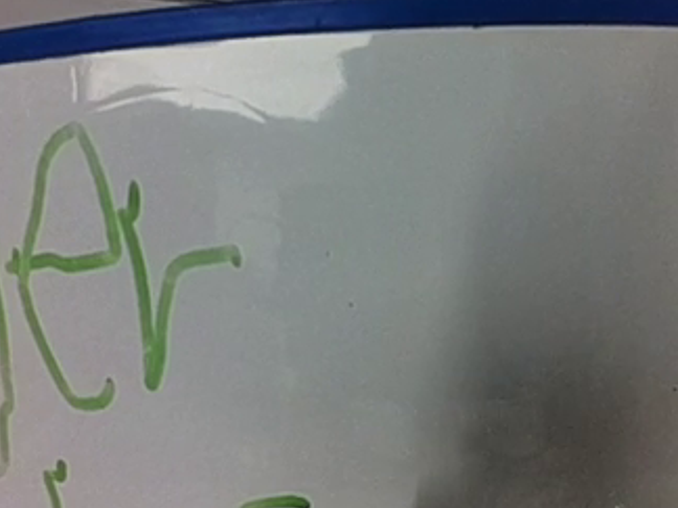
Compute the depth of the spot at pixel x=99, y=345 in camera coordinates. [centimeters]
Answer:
Close to 12.8 cm.
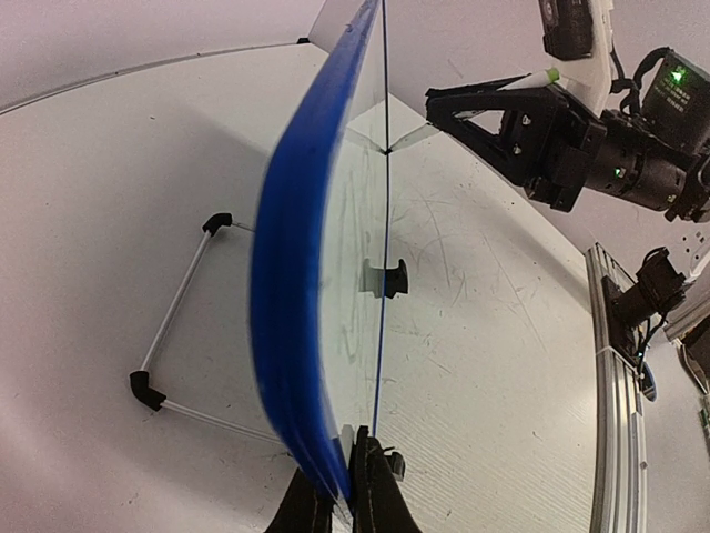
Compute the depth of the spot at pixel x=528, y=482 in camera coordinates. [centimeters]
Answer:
Close to 26.4 cm.
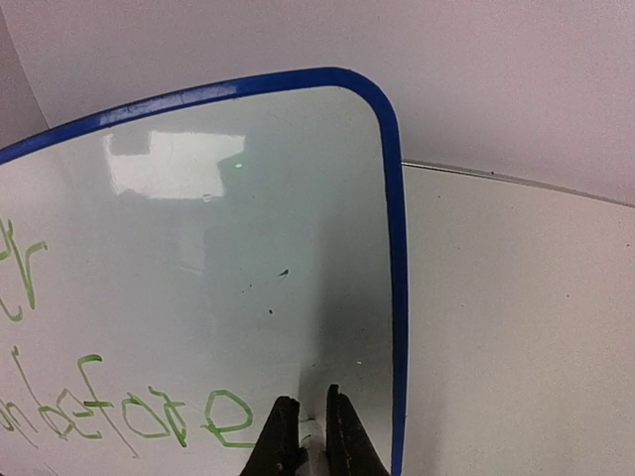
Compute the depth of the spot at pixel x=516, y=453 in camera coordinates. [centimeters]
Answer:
Close to 17.6 cm.
